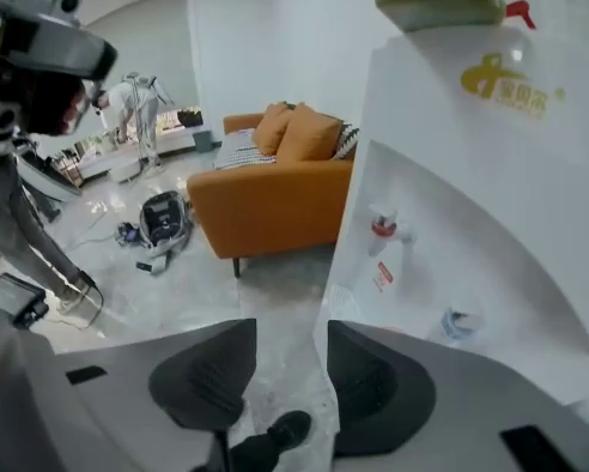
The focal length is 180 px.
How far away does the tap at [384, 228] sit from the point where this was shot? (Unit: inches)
6.4 inches

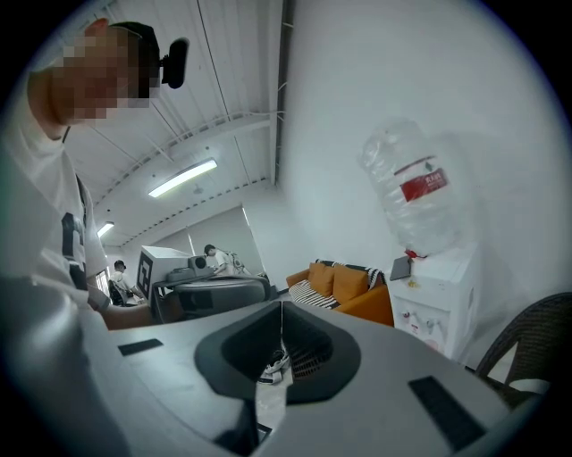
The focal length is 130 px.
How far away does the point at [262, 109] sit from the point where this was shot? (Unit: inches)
57.7 inches

